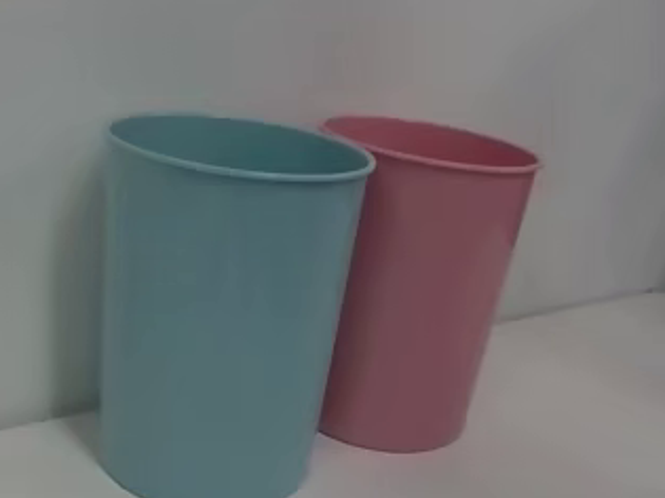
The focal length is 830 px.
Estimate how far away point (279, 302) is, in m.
0.470
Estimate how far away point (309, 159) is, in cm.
57.4
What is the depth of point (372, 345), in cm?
58.9
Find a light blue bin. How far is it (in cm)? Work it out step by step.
Position in the image: (224, 281)
Edges: (105, 302), (333, 328)
Apparent size = sqrt((333 - 105)^2 + (328 - 302)^2) = 229 px
Actual size: about 13.8 cm
Depth = focal length * actual size / apparent size = 830 * 13.8 / 229 = 50.0 cm
